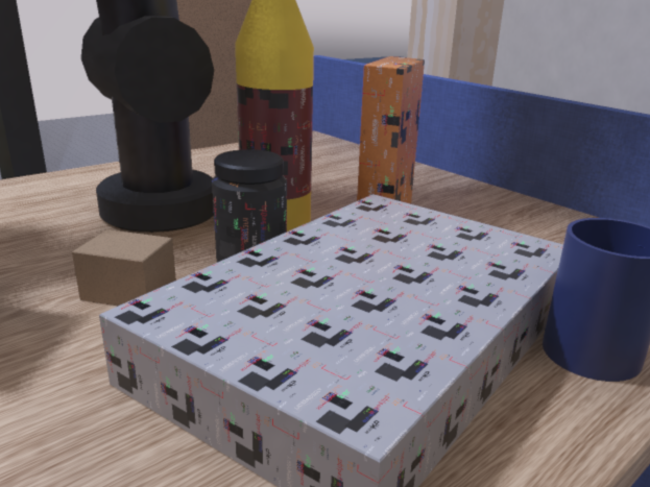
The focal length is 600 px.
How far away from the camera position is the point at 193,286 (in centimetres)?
41.0

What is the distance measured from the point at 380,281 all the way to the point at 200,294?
124 mm

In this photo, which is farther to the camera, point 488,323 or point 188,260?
point 188,260

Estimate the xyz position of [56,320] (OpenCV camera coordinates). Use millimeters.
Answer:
(-205, 60, 467)

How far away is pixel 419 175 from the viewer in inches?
33.52

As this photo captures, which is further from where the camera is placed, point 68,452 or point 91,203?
point 91,203

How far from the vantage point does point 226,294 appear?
400 millimetres

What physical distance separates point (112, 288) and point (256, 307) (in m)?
0.158

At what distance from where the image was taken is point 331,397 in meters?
0.302

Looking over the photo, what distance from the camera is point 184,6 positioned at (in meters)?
2.519

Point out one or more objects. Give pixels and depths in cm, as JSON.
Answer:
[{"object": "box", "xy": [339, 349], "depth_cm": 34.2}, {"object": "mug", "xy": [607, 297], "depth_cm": 38.6}]

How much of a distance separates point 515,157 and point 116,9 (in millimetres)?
505

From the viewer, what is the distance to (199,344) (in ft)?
1.130

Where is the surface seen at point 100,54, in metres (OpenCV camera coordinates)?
(-0.213, -0.179, 0.587)

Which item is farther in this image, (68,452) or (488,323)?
(488,323)

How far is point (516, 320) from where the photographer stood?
39.1 cm

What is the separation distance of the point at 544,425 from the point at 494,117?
1.718 ft

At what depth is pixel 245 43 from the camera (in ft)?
1.858
